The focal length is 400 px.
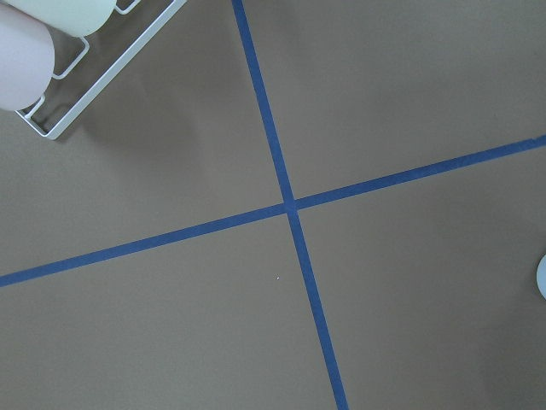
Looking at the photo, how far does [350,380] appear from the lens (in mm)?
369

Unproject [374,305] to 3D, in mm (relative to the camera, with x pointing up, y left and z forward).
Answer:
(-91, -94, 370)

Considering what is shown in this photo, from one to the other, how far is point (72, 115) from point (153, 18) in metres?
0.122

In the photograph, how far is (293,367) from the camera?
37.2 centimetres

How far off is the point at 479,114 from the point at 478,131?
0.016 meters

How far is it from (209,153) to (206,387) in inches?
8.73

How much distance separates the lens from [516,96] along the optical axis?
37.0 centimetres

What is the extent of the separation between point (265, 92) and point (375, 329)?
24.6cm

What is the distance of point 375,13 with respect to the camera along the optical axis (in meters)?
0.377

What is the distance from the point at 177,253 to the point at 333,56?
0.782ft

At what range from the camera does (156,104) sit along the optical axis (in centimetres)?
38.3

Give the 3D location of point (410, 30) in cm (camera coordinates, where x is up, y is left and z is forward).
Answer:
(16.8, -13.0, 37.6)

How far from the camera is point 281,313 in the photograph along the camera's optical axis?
0.373 meters

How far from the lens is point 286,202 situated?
376 millimetres

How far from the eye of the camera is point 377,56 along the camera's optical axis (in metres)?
0.376

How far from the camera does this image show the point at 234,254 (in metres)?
0.377

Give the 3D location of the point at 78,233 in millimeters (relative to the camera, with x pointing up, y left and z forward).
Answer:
(-25, 189, 383)

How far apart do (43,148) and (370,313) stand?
1.158 ft
